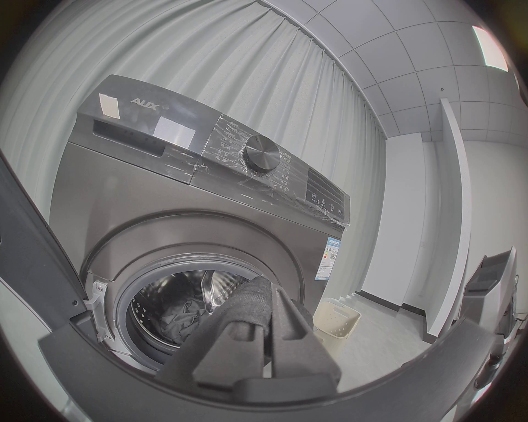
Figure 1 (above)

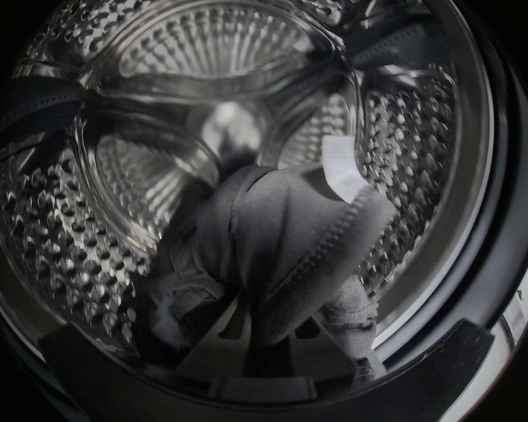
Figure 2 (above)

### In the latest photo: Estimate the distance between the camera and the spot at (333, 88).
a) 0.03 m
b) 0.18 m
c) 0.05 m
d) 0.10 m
b

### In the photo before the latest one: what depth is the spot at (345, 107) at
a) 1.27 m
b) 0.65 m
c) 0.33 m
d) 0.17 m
a

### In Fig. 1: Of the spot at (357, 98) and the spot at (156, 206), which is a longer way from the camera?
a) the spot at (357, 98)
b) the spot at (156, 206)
a

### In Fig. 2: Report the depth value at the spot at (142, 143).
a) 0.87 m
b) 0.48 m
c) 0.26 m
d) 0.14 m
d

